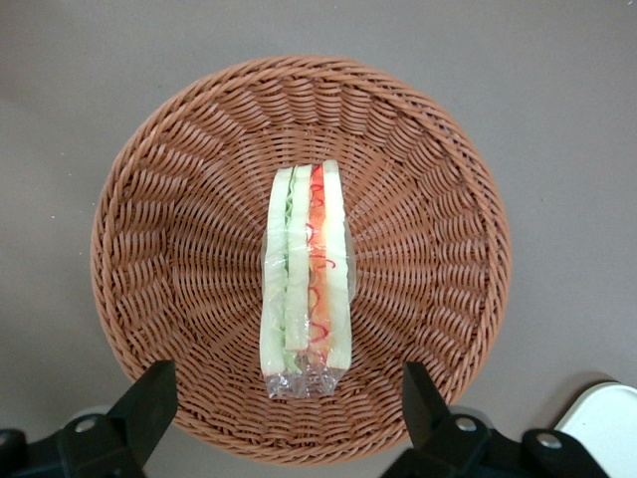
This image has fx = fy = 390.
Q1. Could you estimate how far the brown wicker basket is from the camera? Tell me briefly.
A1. Roughly 0.307 meters from the viewpoint.

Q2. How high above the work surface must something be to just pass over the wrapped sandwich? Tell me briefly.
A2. Its top is 0.137 meters up.

